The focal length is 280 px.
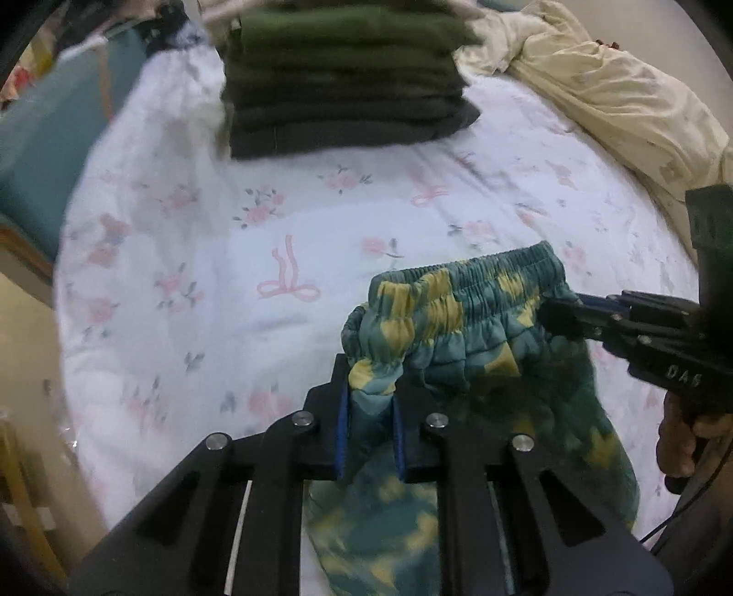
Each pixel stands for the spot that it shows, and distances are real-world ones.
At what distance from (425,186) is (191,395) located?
0.962 feet

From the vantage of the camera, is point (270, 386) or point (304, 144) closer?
point (270, 386)

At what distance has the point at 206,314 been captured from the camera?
0.198 metres

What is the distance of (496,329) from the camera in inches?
4.94

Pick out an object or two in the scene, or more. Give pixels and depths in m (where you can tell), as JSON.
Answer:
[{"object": "teal-and-yellow tie-dye pants", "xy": [477, 321]}, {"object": "floral bedsheet", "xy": [284, 239], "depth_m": 0.236}]

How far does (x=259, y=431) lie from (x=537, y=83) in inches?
32.37

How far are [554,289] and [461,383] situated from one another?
0.265 ft

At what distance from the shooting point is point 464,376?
0.408ft

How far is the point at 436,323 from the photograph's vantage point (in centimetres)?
11.5

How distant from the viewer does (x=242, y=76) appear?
0.617ft

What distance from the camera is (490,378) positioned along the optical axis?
0.130m

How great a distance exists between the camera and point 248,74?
0.621 ft

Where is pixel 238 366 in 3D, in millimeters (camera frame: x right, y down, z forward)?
(-94, 53, 185)

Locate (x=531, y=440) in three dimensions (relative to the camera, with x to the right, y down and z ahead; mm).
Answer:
(47, 42, 63)

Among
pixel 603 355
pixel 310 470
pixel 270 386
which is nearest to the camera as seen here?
pixel 310 470

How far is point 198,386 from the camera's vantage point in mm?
173

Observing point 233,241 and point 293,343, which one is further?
point 233,241

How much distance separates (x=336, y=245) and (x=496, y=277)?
0.483ft
